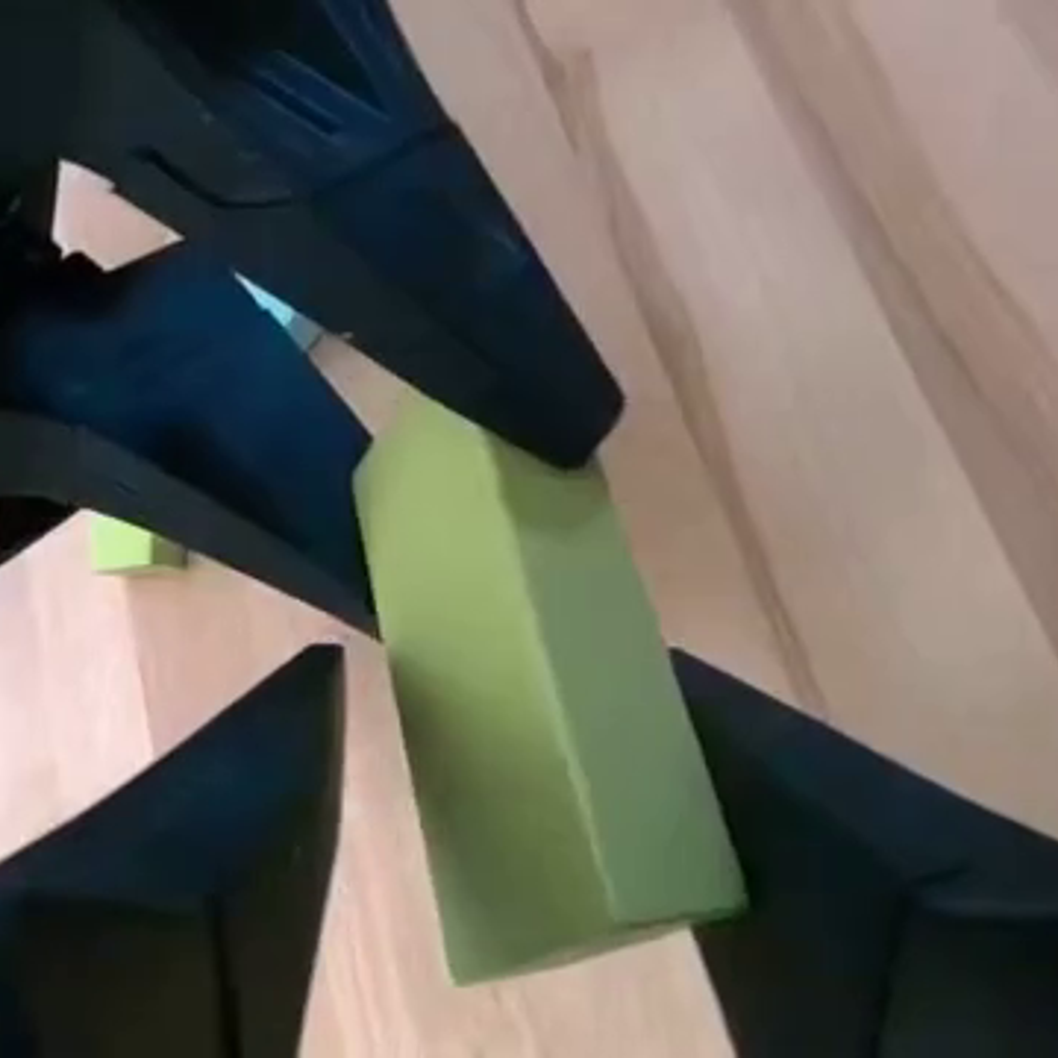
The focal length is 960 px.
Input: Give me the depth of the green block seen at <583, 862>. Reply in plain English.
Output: Relative to the camera, the green block seen at <583, 862> sits at a depth of 7.4 cm.
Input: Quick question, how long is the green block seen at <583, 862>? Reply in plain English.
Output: The longest side of the green block seen at <583, 862> is approximately 4.6 cm.
